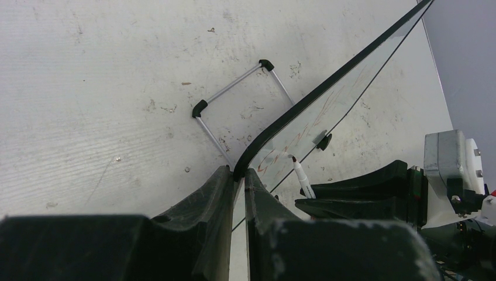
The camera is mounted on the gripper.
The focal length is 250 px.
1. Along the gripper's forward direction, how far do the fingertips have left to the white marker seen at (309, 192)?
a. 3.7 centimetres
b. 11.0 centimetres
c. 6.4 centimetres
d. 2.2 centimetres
c. 6.4 centimetres
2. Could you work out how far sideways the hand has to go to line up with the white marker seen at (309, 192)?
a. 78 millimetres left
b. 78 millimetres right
b. 78 millimetres right
